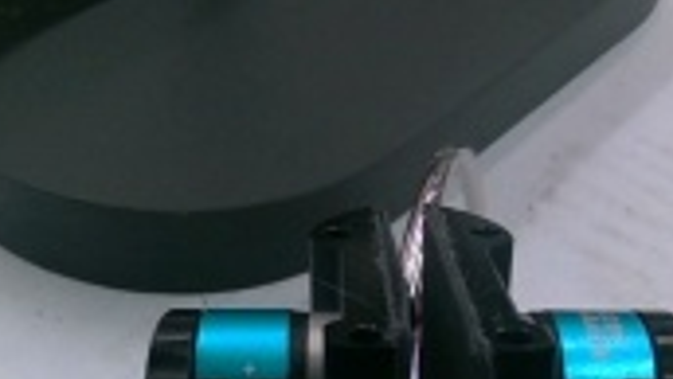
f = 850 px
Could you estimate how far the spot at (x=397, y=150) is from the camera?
approx. 21.2 centimeters
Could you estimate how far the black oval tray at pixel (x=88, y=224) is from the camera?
approx. 19.3 centimeters
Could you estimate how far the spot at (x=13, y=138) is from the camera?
approx. 24.2 centimeters
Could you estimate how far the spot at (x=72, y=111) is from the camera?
approx. 25.3 centimeters
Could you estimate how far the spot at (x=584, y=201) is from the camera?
approx. 24.7 centimeters
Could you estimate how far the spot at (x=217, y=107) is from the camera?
approx. 26.0 centimeters
